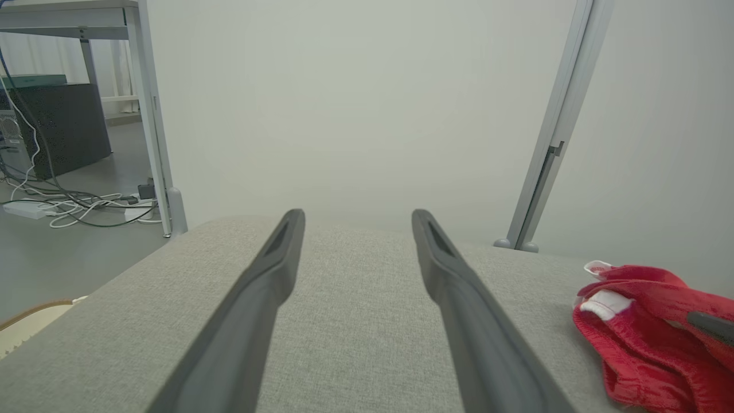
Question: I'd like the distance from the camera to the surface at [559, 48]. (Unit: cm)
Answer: 56.2 cm

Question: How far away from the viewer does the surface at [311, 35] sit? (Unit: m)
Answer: 0.644 m

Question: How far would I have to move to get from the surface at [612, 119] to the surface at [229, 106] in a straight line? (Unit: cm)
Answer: 91.1 cm

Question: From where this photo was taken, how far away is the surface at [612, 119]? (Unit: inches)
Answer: 23.2 in

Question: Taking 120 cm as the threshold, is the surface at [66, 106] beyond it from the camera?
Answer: yep

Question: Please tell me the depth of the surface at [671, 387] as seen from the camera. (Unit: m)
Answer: 0.183 m

